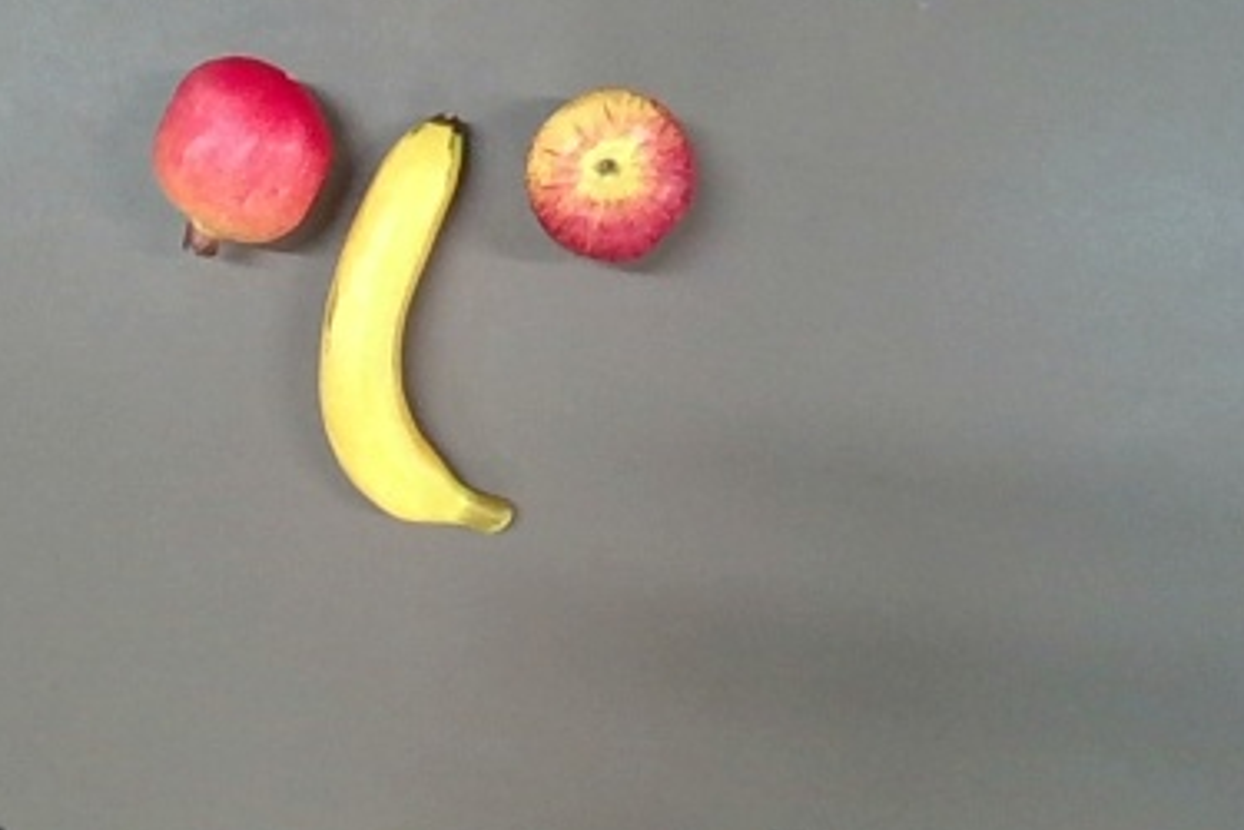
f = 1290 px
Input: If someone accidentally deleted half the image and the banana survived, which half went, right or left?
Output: Right
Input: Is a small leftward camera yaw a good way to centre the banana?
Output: Yes
